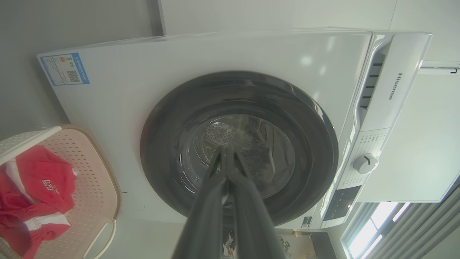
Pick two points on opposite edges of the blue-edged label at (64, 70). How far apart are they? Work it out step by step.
True size ≈ 6.8 cm
Edge pixels: (62, 54), (66, 84)
Size in pixels = √((66 − 62)² + (84 − 54)²) = 30 px
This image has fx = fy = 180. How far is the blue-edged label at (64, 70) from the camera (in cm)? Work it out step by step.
Depth = focal length × true size ÷ size in pixels = 180 × 6.8 ÷ 30 = 40.8 cm
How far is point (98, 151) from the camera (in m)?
0.42
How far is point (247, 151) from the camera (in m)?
0.50
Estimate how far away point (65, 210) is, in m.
0.46
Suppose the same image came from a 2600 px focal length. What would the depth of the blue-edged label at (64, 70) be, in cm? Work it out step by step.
Depth = focal length × true size ÷ size in pixels = 2600 × 6.8 ÷ 30 = 589.3 cm
